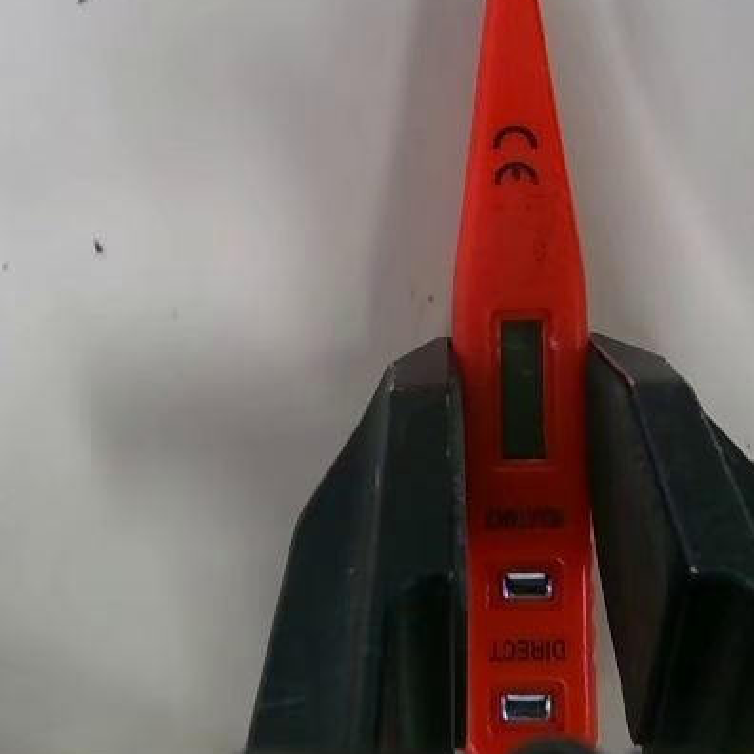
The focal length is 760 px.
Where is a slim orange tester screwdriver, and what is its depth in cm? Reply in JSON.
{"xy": [520, 341], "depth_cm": 8.8}
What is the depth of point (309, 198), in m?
0.100
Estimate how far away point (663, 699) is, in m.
0.067
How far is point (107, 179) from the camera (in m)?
0.103
